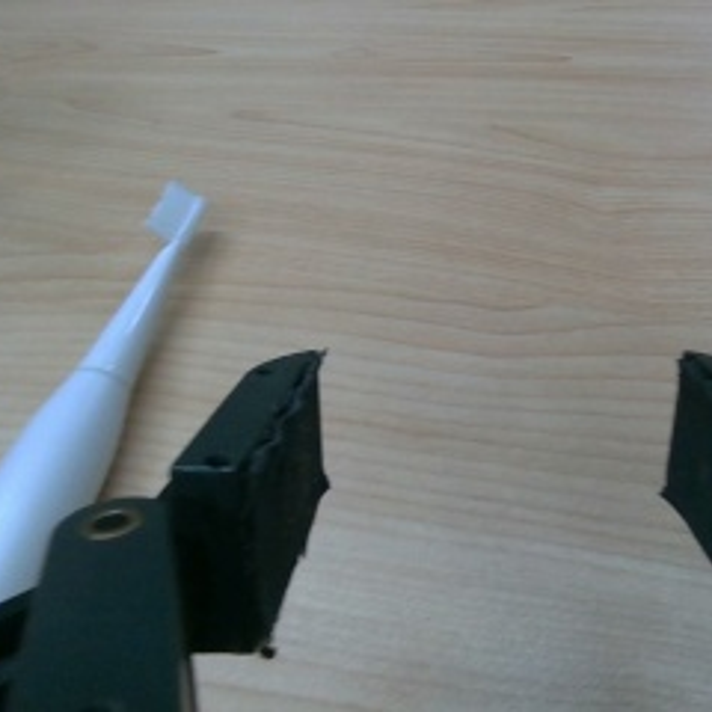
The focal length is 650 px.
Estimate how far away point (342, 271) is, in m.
0.219
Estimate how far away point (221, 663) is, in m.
0.145
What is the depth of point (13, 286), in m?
0.229
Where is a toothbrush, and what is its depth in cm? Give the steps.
Location: (54, 464)
Edge pixels: (32, 417), (108, 463)
Size in the image = sqrt((108 - 32)**2 + (463 - 417)**2) = 89 px
Actual size ~ 2.2 cm
Depth = focal length * actual size / size in the image = 650 * 2.2 / 89 = 16.1 cm
